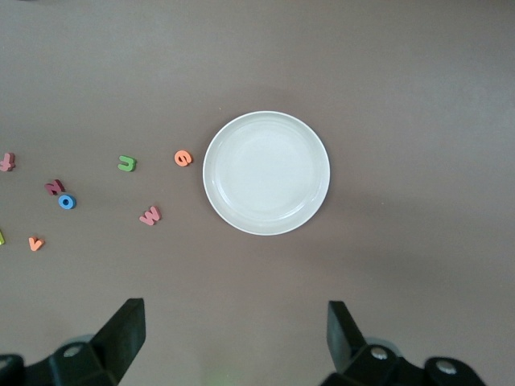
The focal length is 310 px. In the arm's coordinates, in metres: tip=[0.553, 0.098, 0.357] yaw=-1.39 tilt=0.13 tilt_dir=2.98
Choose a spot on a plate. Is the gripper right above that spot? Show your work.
Plate: at (267, 174)
Where the gripper would land: (259, 180)
Gap right in the image ≈ 0.013 m
Gap up in the image ≈ 0.008 m
Image right, in the arm's axes = (cos(yaw), sin(yaw)) = (cos(-1.39), sin(-1.39)) = (0.180, -0.984)
Image up, in the arm's axes = (-sin(yaw), cos(yaw)) = (0.984, 0.180)
Move = gap right × image right + gap up × image up = 0.013 × (0.180, -0.984) + 0.008 × (0.984, 0.180) = (0.010, -0.011) m
Goal = tip + move = (0.553, 0.098) + (0.010, -0.011) = (0.563, 0.087) m
Distance to move = √(0.010² + (-0.011)²) = 0.015 m
Lined up (within 0.02 m)? 0.015 < 0.02, so yes
